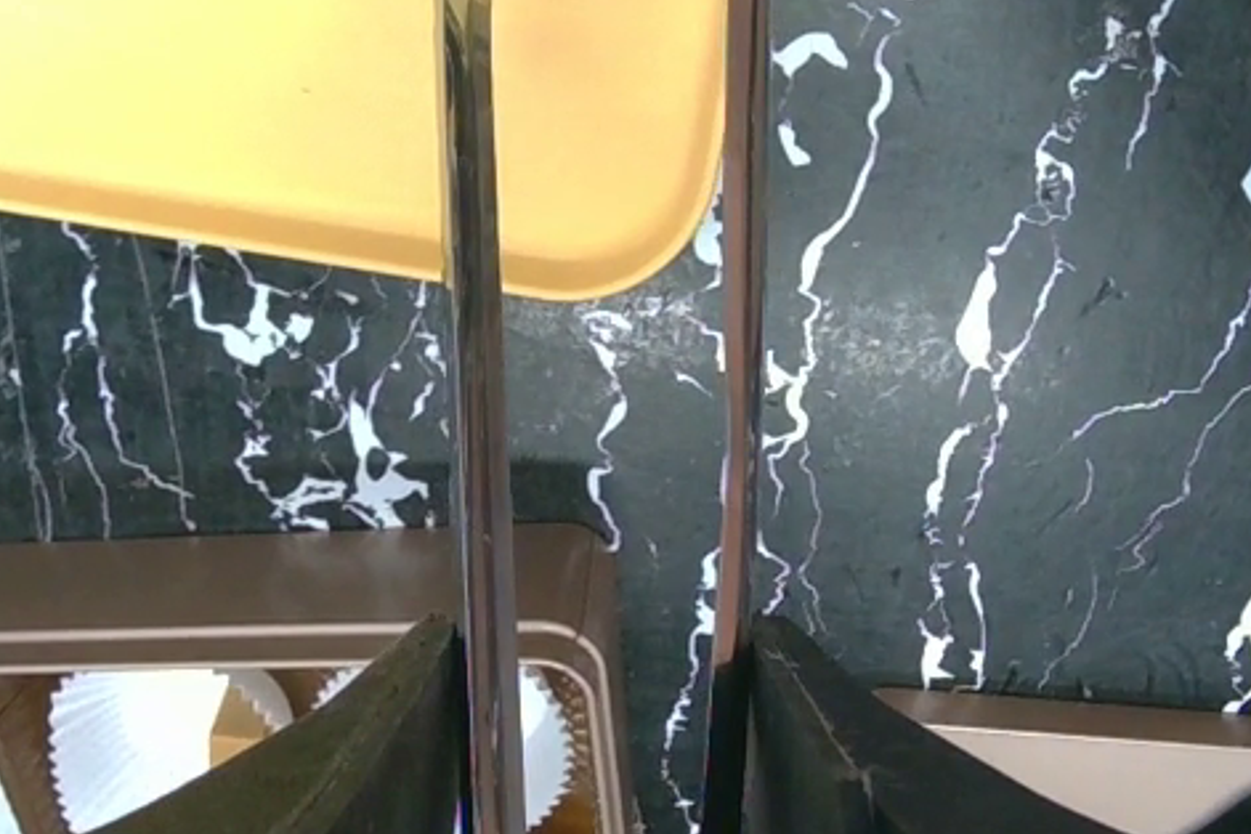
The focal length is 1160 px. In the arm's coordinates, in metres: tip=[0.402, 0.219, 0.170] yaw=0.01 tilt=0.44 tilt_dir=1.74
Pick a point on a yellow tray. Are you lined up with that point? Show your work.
Yellow tray: at (81, 27)
Spot straight below the gripper: (645, 299)
Offset right in the image ≈ -0.128 m
Offset up in the image ≈ 0.063 m
Image right, in the arm's axes = (cos(yaw), sin(yaw)) = (cos(0.01), sin(0.01)) = (1.000, 0.010)
Image up, in the arm's axes = (-sin(yaw), cos(yaw)) = (-0.010, 1.000)
Move = offset right · image right + offset up · image up = -0.128 · (1.000, 0.010) + 0.063 · (-0.010, 1.000) = (-0.129, 0.062) m
Goal = tip + move = (0.402, 0.219) + (-0.129, 0.062) = (0.273, 0.281) m
Distance to move = √((-0.129)² + 0.062²) = 0.143 m
Lined up (within 0.02 m)? 0.143 ≥ 0.02, so no
